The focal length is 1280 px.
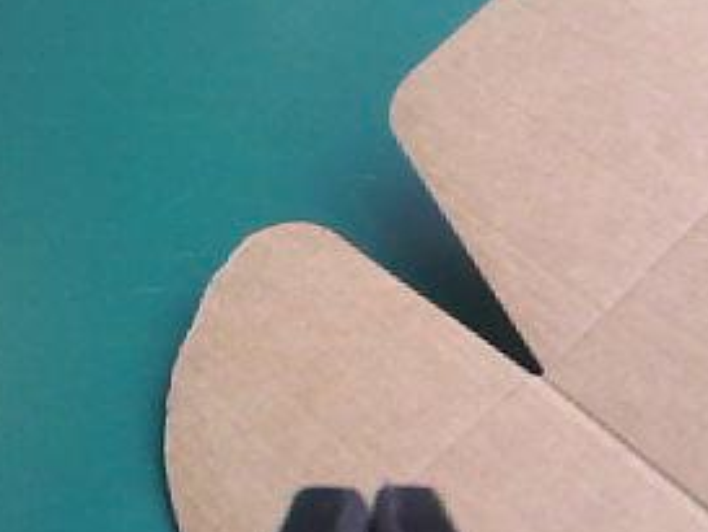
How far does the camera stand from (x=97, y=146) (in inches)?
16.38

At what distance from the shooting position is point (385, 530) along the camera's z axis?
107 millimetres

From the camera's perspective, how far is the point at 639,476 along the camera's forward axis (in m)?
0.295

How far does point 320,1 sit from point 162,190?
0.122 m

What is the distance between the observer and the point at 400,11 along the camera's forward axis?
486mm

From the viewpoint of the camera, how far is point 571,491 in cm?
29.4

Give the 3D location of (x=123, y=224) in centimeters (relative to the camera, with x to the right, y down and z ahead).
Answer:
(-7.1, -1.3, 39.1)

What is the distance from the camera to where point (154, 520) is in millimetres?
319

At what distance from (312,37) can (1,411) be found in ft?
0.638

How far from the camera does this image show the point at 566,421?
1.000ft

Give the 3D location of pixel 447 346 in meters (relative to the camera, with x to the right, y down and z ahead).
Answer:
(0.023, 0.020, 0.321)

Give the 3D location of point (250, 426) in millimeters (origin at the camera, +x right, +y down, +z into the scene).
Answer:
(-26, 41, 325)

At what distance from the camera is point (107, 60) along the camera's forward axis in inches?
17.62

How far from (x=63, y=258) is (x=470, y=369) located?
13.4 centimetres

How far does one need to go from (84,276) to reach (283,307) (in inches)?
2.73

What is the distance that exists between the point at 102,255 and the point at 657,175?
0.162 metres

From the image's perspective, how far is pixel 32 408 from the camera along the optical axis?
0.339m
